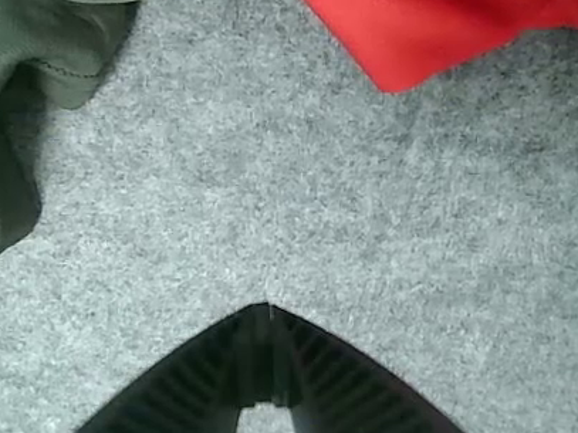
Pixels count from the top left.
Guess how far the spot at pixel (450, 267) is from the lens. Reply in plain English. Answer: The estimated depth of the spot at pixel (450, 267) from the camera is 9.0 inches.
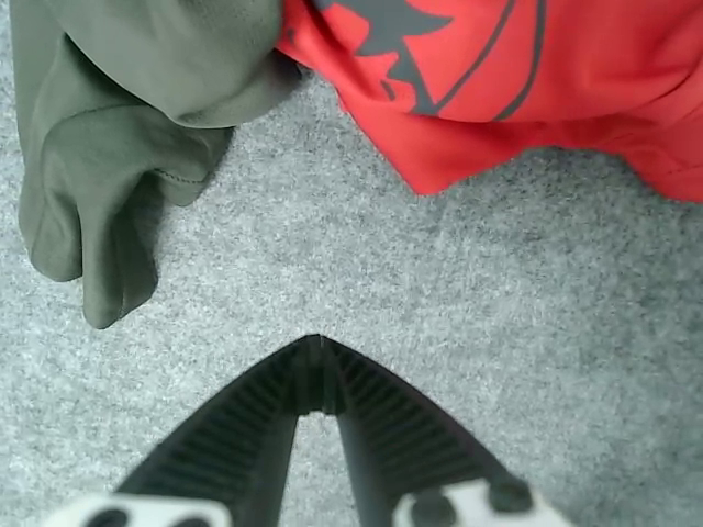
Guess how far the spot at pixel (492, 71) is from the lens. Reply in plain English. Answer: The estimated depth of the spot at pixel (492, 71) from the camera is 6.5 inches.
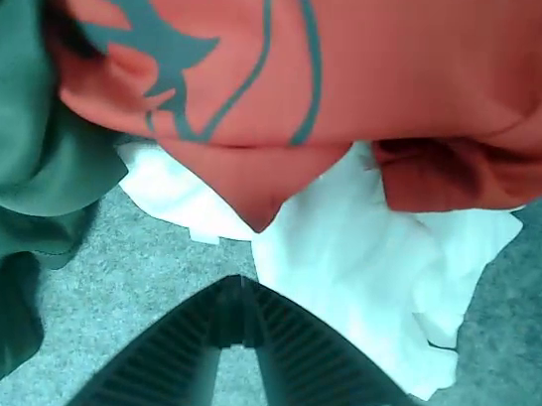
Guess how far the white shirt near (349, 261) is from the lens. Reply in plain English. Answer: The estimated depth of the white shirt near (349, 261) from the camera is 5.3 inches.
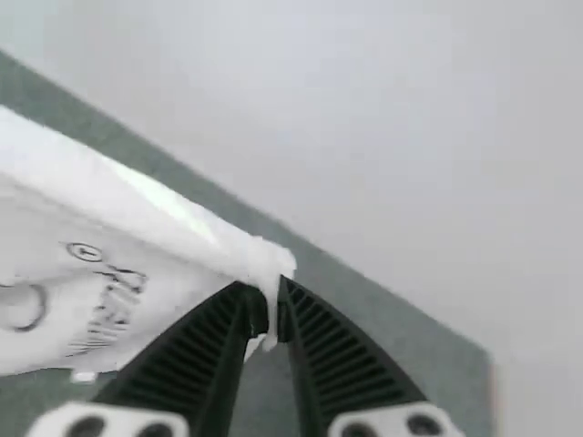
Guess how far the pale wall near (364, 109) is from the lens. Reply in plain English. Answer: The estimated depth of the pale wall near (364, 109) from the camera is 15.8 inches.
